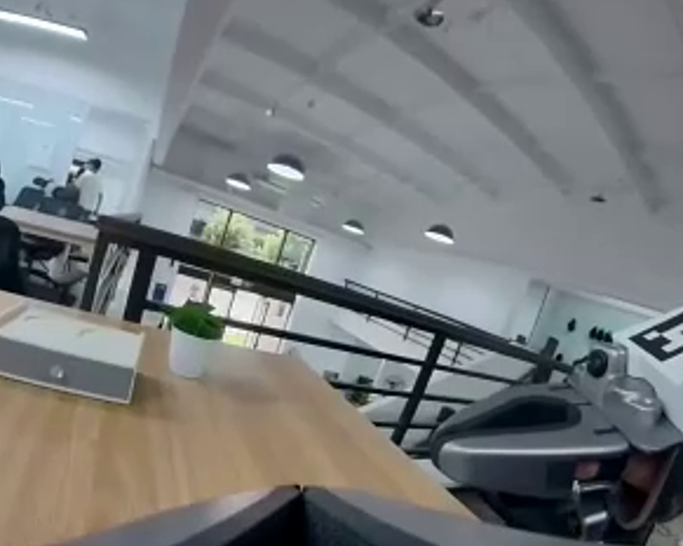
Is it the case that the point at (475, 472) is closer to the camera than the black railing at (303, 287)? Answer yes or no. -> yes
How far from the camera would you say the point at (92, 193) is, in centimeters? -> Approximately 424.4 cm.
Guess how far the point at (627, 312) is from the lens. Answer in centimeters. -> It's 566.0 cm away.
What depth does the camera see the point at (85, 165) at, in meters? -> It's 4.220 m away.
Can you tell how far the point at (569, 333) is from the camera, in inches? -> The depth is 248.2 in.
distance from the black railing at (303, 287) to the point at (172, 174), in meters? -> About 5.876 m, straight-line.
